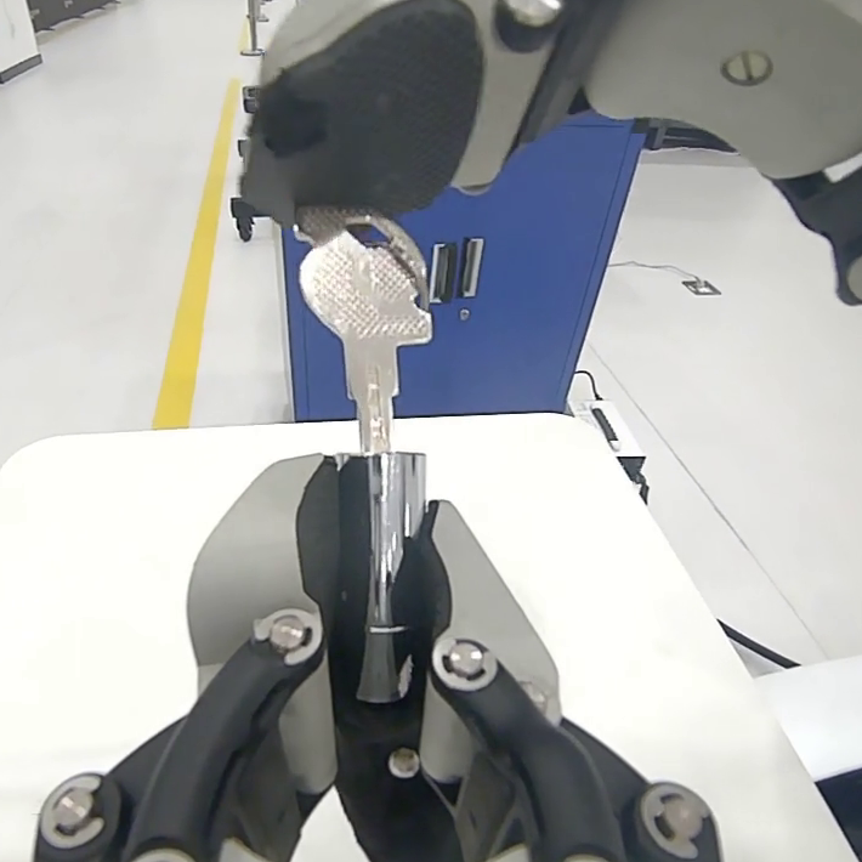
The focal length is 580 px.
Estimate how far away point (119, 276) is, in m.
2.186
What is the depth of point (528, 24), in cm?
8.5
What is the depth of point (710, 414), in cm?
172.4
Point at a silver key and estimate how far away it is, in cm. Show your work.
Location: (364, 290)
Endpoints: (356, 213), (383, 453)
Size in pixels = √((383 − 356)² + (453 − 213)²) = 242 px
Physical size ≈ 4.5 cm
Distance from the camera = focal length × physical size / size in pixels = 580 × 4.5 / 242 = 10.8 cm
